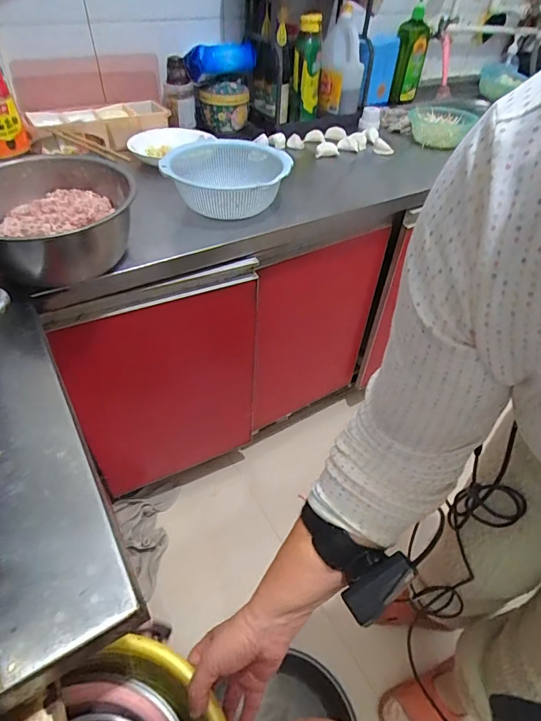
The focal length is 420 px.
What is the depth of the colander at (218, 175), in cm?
79.7
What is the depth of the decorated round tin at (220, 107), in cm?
106.7
